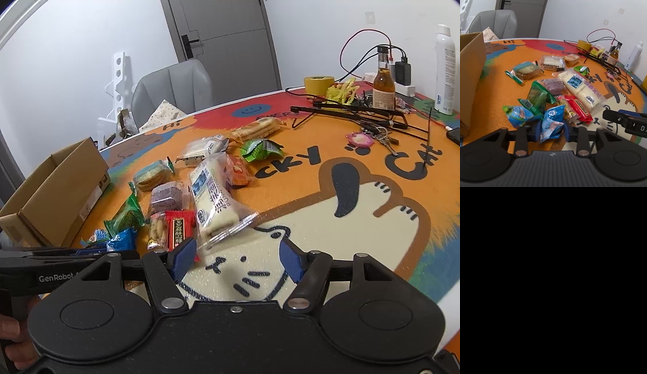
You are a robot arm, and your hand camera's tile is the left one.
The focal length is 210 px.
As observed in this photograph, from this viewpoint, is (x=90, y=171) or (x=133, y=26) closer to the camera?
(x=90, y=171)

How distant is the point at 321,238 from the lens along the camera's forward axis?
18.3cm

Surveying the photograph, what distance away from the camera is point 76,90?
1.563 meters

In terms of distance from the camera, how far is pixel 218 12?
144.5 cm

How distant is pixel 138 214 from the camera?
23.2 cm

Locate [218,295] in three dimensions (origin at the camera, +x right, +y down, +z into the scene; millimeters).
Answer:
(-15, 88, 163)

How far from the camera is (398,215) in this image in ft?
0.567

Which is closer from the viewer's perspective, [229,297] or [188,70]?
[229,297]

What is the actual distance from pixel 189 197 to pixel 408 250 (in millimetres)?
248

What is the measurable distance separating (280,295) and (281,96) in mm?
526

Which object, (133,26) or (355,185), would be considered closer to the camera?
(355,185)

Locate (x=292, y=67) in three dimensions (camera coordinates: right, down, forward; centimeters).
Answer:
(45.6, -99.0, 149.7)

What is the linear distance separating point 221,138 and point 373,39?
80.6cm

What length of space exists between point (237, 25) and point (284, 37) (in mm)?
487

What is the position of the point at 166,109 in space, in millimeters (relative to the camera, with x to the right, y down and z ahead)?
(-373, -431, 1055)

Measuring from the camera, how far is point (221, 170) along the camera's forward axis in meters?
0.248

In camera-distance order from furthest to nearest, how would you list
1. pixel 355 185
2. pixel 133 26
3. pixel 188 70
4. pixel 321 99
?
1. pixel 133 26
2. pixel 188 70
3. pixel 321 99
4. pixel 355 185

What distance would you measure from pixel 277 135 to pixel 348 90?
0.213m

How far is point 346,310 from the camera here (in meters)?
0.049

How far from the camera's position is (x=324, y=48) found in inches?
37.22

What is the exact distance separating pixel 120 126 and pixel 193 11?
4.106ft

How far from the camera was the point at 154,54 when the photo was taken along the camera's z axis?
1.586 m

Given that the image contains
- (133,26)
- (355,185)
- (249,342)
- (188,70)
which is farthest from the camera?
(133,26)
